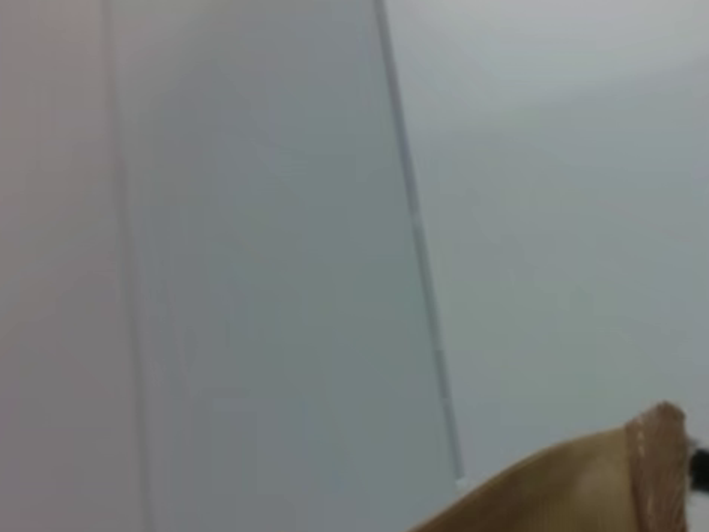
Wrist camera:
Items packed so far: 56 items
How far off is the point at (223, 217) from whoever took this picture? approx. 73cm
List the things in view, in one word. Panels
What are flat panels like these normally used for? They are normally used to cover or enclose a surface or space.
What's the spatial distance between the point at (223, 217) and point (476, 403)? approx. 37cm
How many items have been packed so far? 56 items
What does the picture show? A blurry view of pale grey panels with thin seams between them, and a brown, fabric-like object with an edge strip at the lower right.
